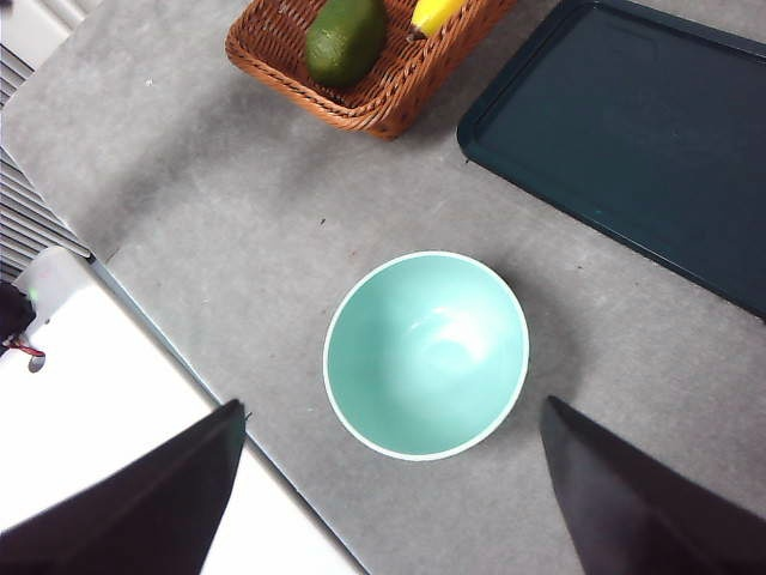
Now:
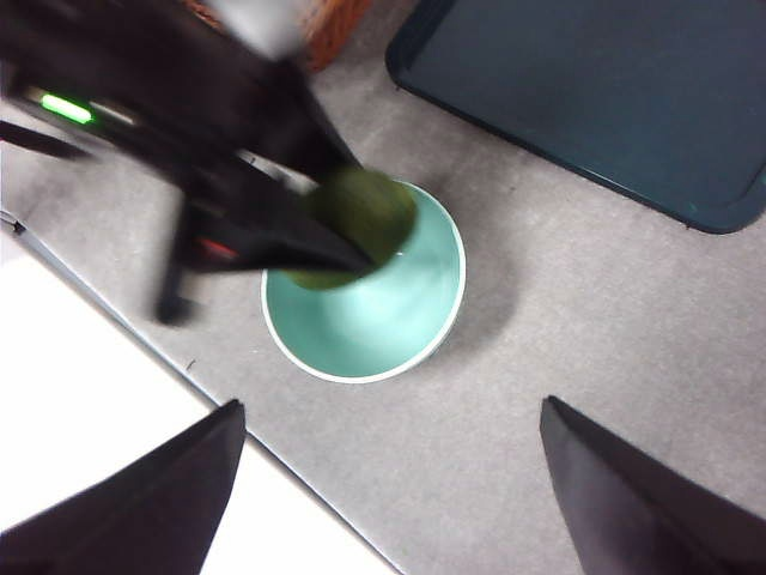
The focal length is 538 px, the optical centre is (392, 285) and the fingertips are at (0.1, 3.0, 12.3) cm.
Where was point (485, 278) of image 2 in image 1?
[547, 357]
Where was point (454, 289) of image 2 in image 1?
[515, 370]
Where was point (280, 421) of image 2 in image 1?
[329, 484]
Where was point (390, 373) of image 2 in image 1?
[444, 454]
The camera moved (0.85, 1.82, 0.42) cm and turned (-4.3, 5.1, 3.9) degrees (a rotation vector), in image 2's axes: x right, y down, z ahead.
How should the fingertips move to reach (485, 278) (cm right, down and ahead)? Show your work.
Match in image 1: (547, 357)
Lens distortion: small
Without the rotation = (547, 357) rotated by (4.3, -5.1, -3.9) degrees = (499, 306)
Shift in y = 306 − 278 = 28 px
Pixels from centre = 306 − 285 = 21 px
Depth = (focal length × move down − pixels from centre × move ahead) / shift = (538 × 1.82 − 21 × 0.42) / 28 = (979.16 − 8.82) / 28 = 970.34 / 28 = 34.7 cm
Right of the camera = (x − centre x) × depth / focal length = (485 − 392) × 34.7 / 538 = 6.0 cm
Down from the camera = (y − centre y) × depth / focal length = (278 − 285) × 34.7 / 538 = -0.5 cm
From the fingertips = (right, down, depth) − fingertips = (6.0, -0.5, 34.7) − (0.1, 3.0, 12.3) = (5.9, -3.5, 22.4) cm
Would the fingertips close on that exact spot? no
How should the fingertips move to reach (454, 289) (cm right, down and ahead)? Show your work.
Match in image 1: (515, 370)
Lens distortion: small
Without the rotation = (515, 370) rotated by (4.3, -5.1, -3.9) degrees = (469, 321)
Shift in y = 321 − 289 = 32 px
Pixels from centre = 321 − 285 = 36 px
Depth = (focal length × move down − pixels from centre × move ahead) / shift = (538 × 1.82 − 36 × 0.42) / 32 = (979.16 − 15.12) / 32 = 964.04 / 32 = 30.1 cm
Right of the camera = (x − centre x) × depth / focal length = (454 − 392) × 30.1 / 538 = 3.5 cm
Down from the camera = (y − centre y) × depth / focal length = (289 − 285) × 30.1 / 538 = 0.2 cm
From the fingertips = (right, down, depth) − fingertips = (3.5, 0.2, 30.1) − (0.1, 3.0, 12.3) = (3.4, -2.8, 17.8) cm
Would the fingertips close on that exact spot? no
